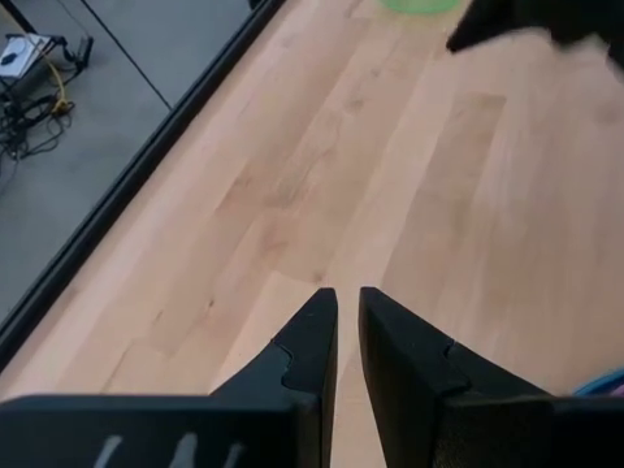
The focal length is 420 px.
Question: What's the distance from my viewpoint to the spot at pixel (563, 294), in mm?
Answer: The camera is 301 millimetres from the spot at pixel (563, 294).

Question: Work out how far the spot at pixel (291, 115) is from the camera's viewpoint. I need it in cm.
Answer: Close to 48.3 centimetres.

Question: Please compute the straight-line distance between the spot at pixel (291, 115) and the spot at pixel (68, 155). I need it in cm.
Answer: My estimate is 195.6 centimetres.

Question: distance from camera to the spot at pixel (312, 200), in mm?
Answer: Somewhere near 405 millimetres.

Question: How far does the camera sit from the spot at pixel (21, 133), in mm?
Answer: 2162 millimetres or so.

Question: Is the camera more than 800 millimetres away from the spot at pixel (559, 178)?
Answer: no

